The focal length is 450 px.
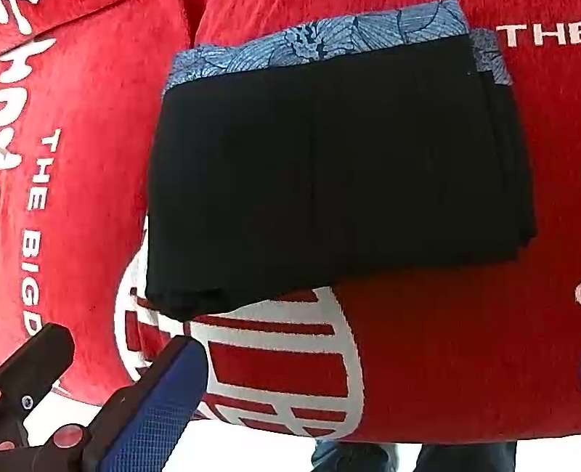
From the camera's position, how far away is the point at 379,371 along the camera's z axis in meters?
0.33

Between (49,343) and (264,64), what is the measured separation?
9.89 inches

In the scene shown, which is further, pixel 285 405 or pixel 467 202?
pixel 285 405

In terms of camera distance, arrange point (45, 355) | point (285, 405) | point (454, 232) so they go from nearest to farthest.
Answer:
point (45, 355) < point (454, 232) < point (285, 405)

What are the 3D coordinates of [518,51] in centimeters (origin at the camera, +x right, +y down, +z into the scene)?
(18.9, -15.9, 32.1)

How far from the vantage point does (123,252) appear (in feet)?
1.46

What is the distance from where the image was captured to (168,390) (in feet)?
0.35

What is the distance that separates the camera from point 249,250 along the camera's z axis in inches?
11.78

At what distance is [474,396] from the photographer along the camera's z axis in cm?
31.1

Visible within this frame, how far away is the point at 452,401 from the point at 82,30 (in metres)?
0.64

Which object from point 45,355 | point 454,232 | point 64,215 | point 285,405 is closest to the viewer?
point 45,355

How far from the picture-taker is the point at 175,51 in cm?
48.7

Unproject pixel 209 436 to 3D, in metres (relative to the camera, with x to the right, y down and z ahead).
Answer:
(-0.197, 0.435, 0.910)

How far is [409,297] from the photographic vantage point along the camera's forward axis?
0.33 m

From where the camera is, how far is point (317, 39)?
31.3cm

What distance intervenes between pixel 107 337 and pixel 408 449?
0.53 meters

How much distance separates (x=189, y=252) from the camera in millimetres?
319

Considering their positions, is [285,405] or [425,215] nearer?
[425,215]

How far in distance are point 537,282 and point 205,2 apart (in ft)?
1.65

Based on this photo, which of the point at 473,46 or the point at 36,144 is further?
the point at 36,144

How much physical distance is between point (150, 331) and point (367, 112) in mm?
300

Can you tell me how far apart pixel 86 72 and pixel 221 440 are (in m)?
0.76

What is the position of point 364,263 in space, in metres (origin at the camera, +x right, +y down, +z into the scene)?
(0.045, 0.017, 0.269)
